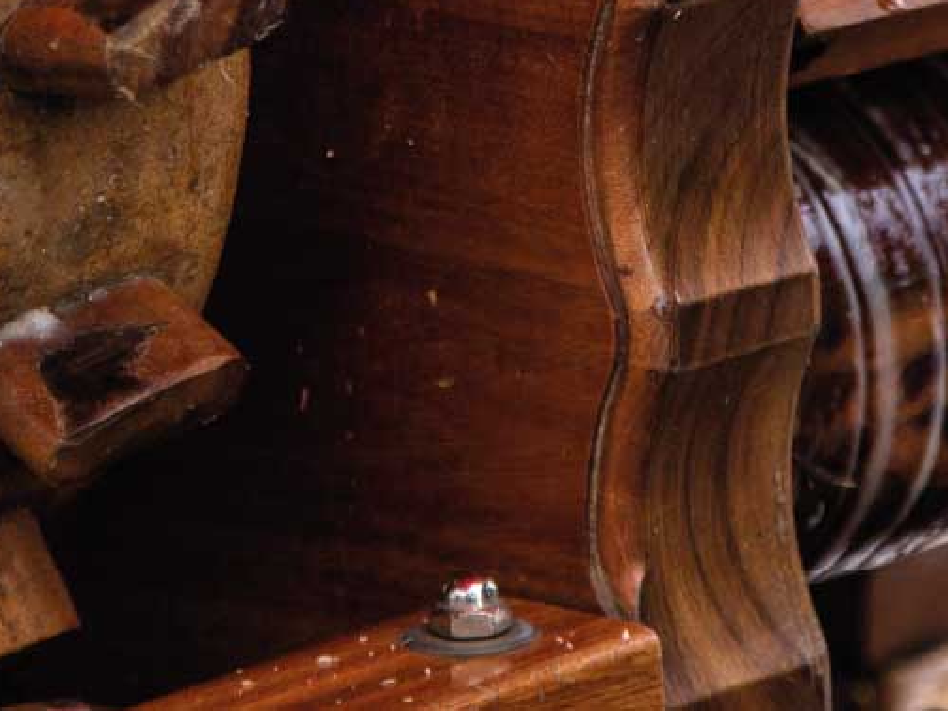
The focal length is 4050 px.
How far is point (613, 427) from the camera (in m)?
1.026
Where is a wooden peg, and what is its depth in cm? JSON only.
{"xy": [138, 19], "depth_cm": 92.9}
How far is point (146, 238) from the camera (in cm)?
99.6
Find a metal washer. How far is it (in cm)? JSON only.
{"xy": [472, 645], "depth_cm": 99.1}
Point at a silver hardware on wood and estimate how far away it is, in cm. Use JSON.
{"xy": [470, 621], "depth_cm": 99.5}
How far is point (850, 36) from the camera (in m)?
1.123
